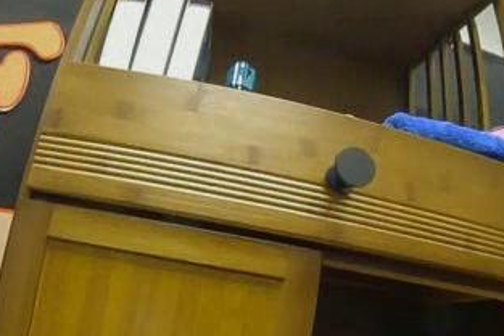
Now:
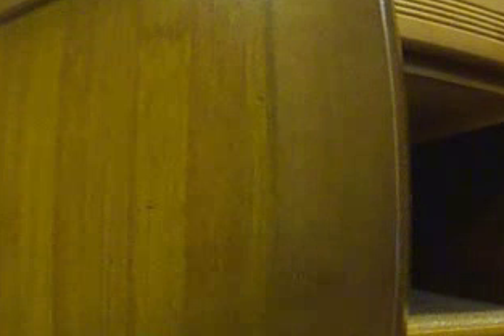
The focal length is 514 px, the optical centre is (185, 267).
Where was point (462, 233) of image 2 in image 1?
out of view
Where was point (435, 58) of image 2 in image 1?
[405, 265]
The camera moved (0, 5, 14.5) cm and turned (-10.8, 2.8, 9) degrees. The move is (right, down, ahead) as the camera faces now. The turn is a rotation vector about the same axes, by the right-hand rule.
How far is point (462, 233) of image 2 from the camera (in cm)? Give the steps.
Match in image 1: out of view, so can't triangulate
Estimated depth ≈ 54.0 cm
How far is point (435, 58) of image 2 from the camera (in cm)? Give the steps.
Match in image 1: (405, 265)
Lens distortion: too large to triangulate
Estimated depth ≈ 31.5 cm
